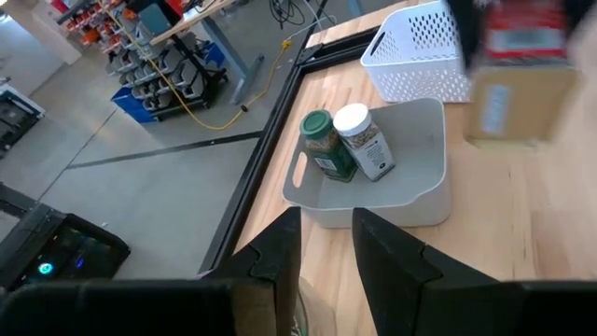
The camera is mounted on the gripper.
breadth of the white-capped jar at (359, 132)	44 mm
the white-capped jar at (359, 132) distance from the green-lidded jar at (328, 150)	53 mm
the white-capped jar at (359, 132) z distance from camera	358 mm
